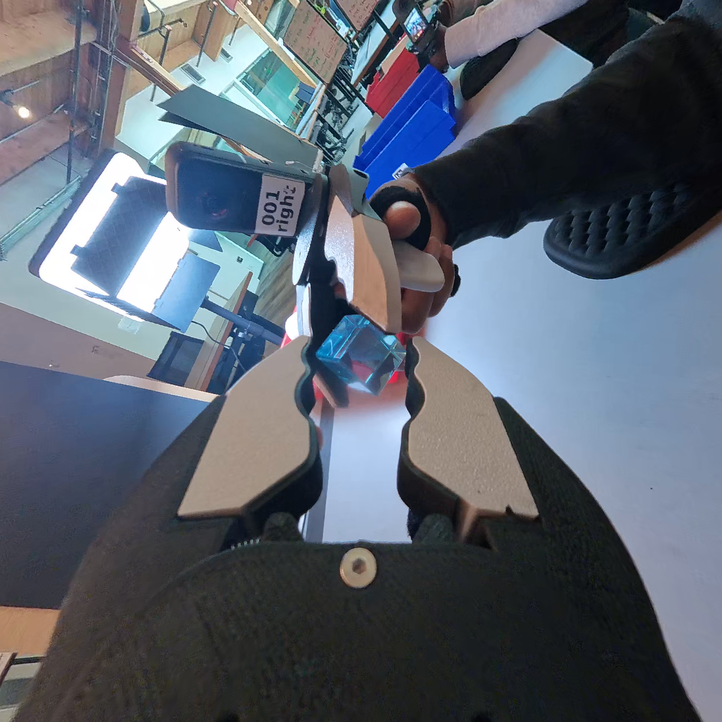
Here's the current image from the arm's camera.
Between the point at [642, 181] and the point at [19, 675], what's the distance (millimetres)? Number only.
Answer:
6222
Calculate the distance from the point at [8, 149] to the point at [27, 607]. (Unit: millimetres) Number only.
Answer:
5802
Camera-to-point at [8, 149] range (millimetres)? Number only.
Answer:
3643
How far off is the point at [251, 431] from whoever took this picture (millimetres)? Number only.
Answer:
80
